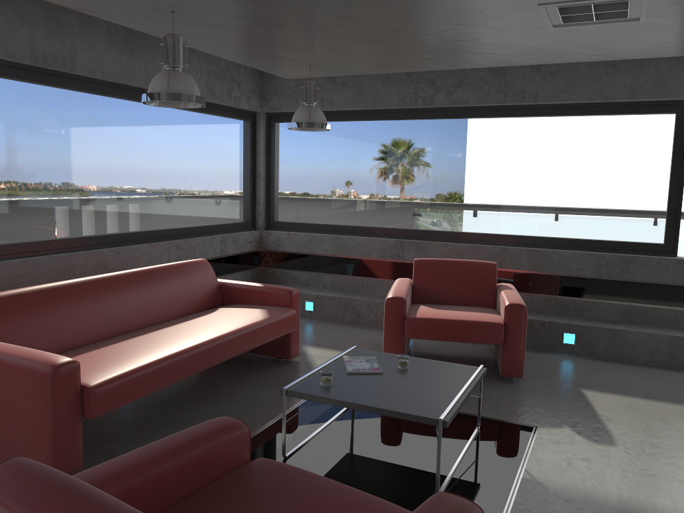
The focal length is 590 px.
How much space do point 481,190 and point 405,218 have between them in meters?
0.95

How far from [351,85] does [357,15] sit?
3.27 metres

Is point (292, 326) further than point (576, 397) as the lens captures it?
Yes

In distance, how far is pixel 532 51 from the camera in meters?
4.51

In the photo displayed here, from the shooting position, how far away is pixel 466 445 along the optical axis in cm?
369

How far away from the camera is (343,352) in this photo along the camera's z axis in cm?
416

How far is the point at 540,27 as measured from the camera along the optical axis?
12.6ft

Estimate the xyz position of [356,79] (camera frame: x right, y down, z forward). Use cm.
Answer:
(17, -204, 685)

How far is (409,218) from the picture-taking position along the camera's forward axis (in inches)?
274

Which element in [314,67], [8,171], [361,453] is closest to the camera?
[361,453]

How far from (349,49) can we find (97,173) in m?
2.54

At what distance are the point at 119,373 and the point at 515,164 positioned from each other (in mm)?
4650

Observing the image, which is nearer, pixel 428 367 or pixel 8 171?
pixel 428 367

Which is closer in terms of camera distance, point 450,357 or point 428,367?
point 428,367

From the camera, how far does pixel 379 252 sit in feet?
22.8

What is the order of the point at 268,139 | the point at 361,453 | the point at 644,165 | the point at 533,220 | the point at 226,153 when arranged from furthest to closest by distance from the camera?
the point at 268,139 → the point at 226,153 → the point at 533,220 → the point at 644,165 → the point at 361,453

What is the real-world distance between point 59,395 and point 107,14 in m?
2.36

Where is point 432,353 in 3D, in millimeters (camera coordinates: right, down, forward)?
(873, 931, 5714)

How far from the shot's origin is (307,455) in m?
3.54

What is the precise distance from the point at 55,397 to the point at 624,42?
4.27 metres

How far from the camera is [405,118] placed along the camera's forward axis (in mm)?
6789

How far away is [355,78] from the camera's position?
270 inches

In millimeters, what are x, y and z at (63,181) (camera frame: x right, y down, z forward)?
(-2374, -640, 5042)
